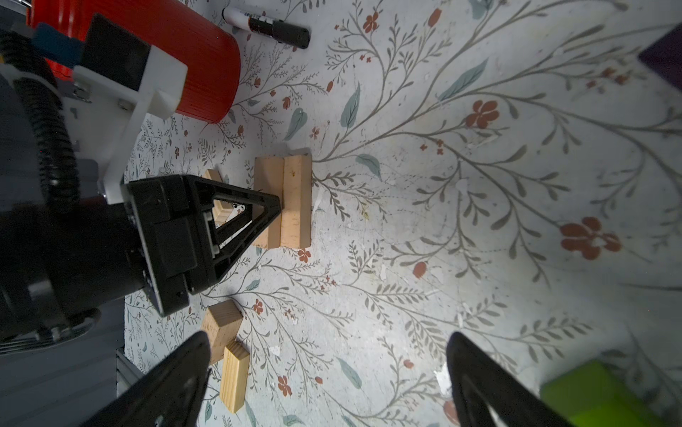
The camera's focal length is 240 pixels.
Q1. Sweeping across the image from its left edge, which of the lime green block @ (597, 395) or the marker @ (265, 27) would the gripper draw level with first?
A1. the marker

Q2. Which wording, farther from or closer to, turns 'the marker @ (265, 27) is ___ the lens than the lime green block @ (597, 395)' into an incorrect statement?
A2. closer to

Q3. If the marker @ (265, 27) slides left in the image, does the sideways gap between it and the lime green block @ (597, 395) get smaller?
A3. no

